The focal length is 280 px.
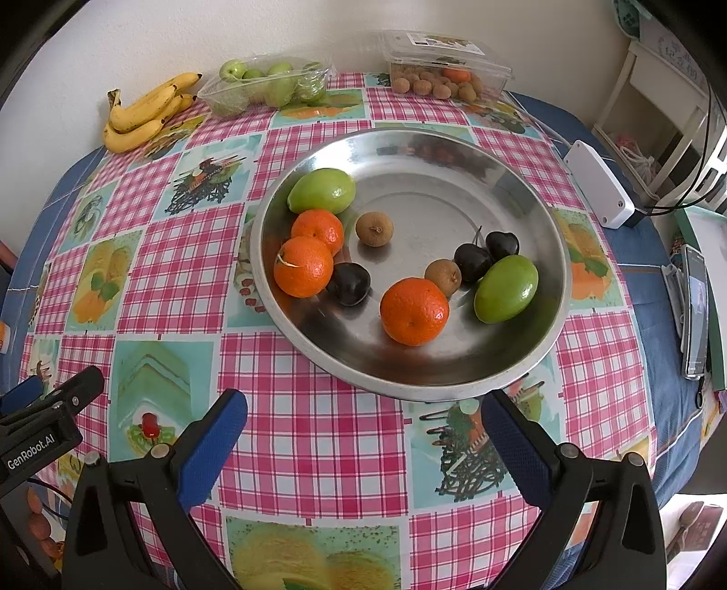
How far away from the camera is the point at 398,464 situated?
15.3 centimetres

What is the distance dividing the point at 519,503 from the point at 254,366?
0.689 feet

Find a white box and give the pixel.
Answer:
(599, 190)

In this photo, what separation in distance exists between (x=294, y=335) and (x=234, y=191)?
182 millimetres

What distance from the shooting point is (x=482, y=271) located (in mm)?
186

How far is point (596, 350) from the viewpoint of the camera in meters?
0.176

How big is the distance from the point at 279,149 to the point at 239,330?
0.677 feet

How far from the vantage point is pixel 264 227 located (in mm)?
181

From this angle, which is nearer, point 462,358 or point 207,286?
point 462,358

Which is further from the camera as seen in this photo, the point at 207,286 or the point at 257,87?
the point at 257,87

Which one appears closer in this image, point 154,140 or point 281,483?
point 281,483

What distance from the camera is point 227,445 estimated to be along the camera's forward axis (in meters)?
0.084

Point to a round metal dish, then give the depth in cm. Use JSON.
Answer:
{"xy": [522, 363], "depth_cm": 14.2}

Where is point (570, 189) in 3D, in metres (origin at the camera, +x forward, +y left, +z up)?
(0.247, -0.256, 0.150)

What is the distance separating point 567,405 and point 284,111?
445 millimetres

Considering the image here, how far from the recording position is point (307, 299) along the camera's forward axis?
0.610 feet

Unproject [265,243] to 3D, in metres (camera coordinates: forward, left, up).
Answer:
(0.179, 0.066, 0.047)

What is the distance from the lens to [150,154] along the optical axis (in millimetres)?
284

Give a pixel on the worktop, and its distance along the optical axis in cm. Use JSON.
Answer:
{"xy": [318, 454], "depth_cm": 15.6}

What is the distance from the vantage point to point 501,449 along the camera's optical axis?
8.1 cm
